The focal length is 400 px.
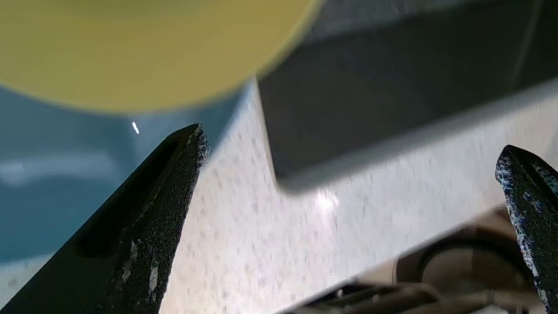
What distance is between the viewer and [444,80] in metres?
0.327

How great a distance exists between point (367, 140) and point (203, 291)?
14.6 cm

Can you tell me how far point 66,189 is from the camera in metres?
0.191

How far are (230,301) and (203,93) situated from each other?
18.7 cm

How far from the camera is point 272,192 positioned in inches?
9.87

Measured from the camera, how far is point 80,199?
0.633 feet

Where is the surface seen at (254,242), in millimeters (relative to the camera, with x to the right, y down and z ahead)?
(-15, 55, 262)

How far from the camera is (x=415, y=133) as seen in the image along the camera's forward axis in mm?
271

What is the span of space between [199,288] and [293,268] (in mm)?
68

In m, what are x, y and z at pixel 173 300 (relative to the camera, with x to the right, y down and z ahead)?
(-0.065, 0.089, 0.255)

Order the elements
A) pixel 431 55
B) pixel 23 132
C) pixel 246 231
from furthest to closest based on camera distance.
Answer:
pixel 431 55 → pixel 246 231 → pixel 23 132

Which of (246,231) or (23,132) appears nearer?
(23,132)

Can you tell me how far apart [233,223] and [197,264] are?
1.32 inches

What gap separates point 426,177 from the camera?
1.004ft

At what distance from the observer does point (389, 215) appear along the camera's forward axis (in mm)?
308

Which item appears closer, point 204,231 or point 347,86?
point 204,231

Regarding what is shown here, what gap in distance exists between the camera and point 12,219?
17.7 cm
